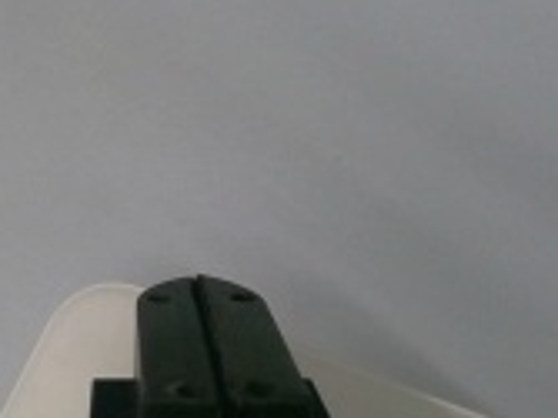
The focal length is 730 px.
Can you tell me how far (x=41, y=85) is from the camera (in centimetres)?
17.1

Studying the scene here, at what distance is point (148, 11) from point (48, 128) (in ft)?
0.125

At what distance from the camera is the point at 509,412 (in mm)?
134

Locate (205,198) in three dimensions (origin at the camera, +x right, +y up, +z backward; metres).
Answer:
(-0.016, 0.002, -0.155)

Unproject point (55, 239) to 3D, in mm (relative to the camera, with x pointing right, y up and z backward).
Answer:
(-49, -6, -153)

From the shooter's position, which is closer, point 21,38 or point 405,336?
point 405,336

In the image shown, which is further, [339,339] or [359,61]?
[359,61]

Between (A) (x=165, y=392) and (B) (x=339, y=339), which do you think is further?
(B) (x=339, y=339)

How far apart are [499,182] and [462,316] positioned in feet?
0.093

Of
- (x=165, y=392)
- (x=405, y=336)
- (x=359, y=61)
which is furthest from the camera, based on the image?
(x=359, y=61)

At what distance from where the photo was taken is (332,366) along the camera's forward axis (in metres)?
0.089

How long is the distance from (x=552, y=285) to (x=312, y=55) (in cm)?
6.9

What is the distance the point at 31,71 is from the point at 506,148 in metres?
0.107

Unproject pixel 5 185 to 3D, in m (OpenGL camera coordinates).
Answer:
(-0.063, 0.006, -0.160)

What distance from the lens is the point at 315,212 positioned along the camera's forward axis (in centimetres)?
15.2

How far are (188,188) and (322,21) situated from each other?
50 millimetres

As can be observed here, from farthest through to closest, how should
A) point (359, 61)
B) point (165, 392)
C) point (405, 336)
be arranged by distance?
point (359, 61) > point (405, 336) > point (165, 392)

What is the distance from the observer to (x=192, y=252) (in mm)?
150

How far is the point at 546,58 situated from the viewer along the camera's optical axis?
166 mm

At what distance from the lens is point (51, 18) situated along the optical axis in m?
0.180

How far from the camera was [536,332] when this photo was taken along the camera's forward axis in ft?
0.459

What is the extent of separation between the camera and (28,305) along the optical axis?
0.146 m
